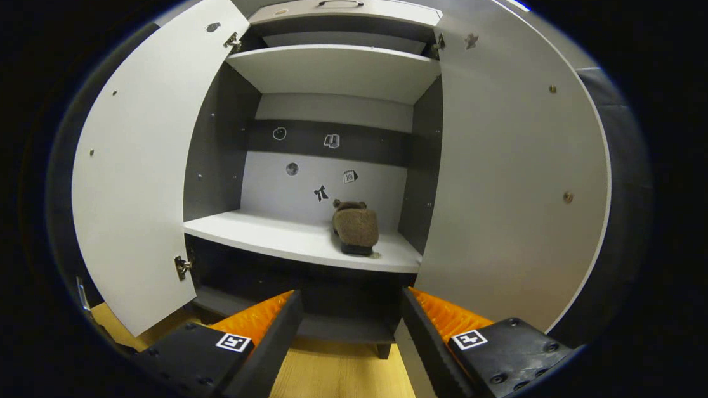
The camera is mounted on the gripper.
Of the surface at (507, 183) and the surface at (350, 351), the one sitting further away is the surface at (350, 351).
The segment joining the surface at (494, 85) and the surface at (350, 351) has a length of 644 millimeters.
Along the camera's viewing axis, the surface at (399, 265) is 305 millimeters out.
The distance between the lens and the surface at (393, 183) is 564 millimeters.
Between the surface at (288, 269) and the surface at (348, 336), the object deeper in the scene is the surface at (288, 269).
From the viewpoint of this photo, the surface at (494, 85) is 159 millimeters away.
Straight-line distance, the surface at (399, 265) to the surface at (288, 269): 394 millimeters.
